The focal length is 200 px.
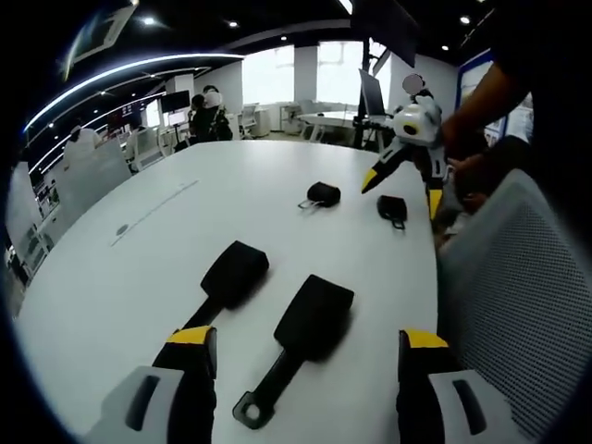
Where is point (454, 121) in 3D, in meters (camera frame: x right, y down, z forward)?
(0.259, -0.202, 0.224)

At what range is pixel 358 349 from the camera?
0.16 metres

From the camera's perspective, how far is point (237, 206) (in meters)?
0.34

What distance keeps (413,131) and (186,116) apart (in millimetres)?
3758

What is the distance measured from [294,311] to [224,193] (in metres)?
0.32

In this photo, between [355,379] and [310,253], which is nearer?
[355,379]

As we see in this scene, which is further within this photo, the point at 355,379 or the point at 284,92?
the point at 284,92

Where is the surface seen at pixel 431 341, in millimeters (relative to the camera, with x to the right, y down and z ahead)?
(65, 54, 76)

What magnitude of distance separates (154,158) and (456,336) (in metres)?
2.83

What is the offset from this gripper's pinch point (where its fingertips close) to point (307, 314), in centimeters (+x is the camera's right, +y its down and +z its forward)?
(-0.2, 0.7, 4.2)

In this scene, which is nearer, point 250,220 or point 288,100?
point 250,220

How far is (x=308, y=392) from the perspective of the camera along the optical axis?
126 mm

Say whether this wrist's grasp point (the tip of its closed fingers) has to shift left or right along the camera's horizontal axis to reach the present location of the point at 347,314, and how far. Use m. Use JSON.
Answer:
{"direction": "right", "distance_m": 0.038}

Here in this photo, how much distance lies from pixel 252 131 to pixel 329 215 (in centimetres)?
461.0

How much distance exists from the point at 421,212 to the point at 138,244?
1.769 ft

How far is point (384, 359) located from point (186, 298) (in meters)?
0.22

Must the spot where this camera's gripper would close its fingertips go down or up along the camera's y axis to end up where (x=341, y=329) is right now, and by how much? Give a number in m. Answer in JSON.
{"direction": "down", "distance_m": 0.031}

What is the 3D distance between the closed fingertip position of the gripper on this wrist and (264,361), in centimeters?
7.4

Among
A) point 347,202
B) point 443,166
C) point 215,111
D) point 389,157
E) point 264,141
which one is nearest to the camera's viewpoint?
point 443,166

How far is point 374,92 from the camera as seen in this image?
0.68 metres

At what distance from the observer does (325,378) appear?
136 millimetres

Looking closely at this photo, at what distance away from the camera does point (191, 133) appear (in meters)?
2.24

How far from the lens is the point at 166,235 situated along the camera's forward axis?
0.28m

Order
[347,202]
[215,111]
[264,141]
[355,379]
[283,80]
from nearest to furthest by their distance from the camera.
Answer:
[355,379]
[347,202]
[264,141]
[215,111]
[283,80]

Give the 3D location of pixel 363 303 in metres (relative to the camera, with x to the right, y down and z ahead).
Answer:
(0.061, 0.071, 0.194)

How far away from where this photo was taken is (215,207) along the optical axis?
342 millimetres

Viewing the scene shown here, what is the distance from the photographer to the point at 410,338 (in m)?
0.09
